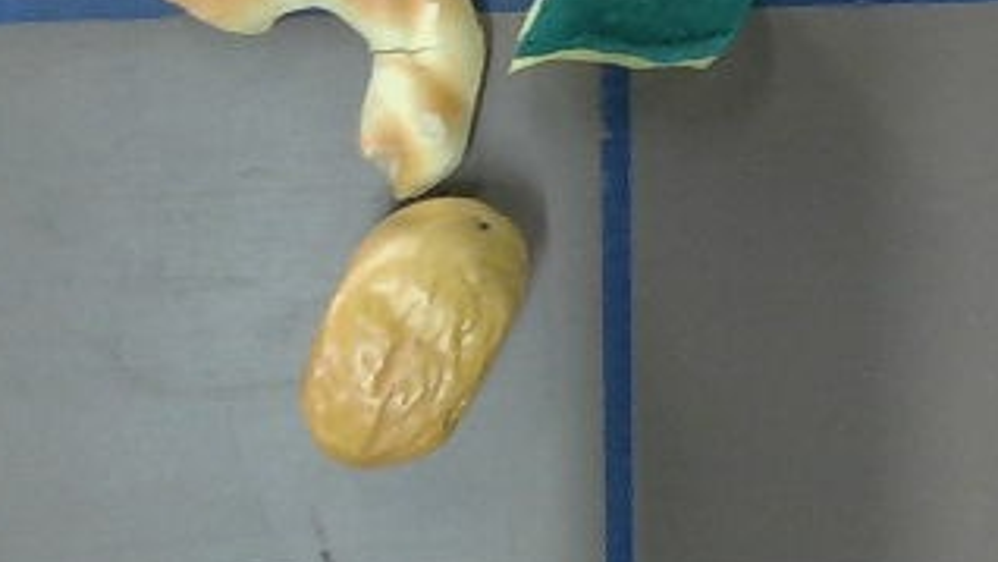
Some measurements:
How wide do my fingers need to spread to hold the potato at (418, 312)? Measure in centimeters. 4.9 centimeters
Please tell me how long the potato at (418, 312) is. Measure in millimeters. It's 90 millimeters long.
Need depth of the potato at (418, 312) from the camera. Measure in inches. The depth is 16.8 inches.
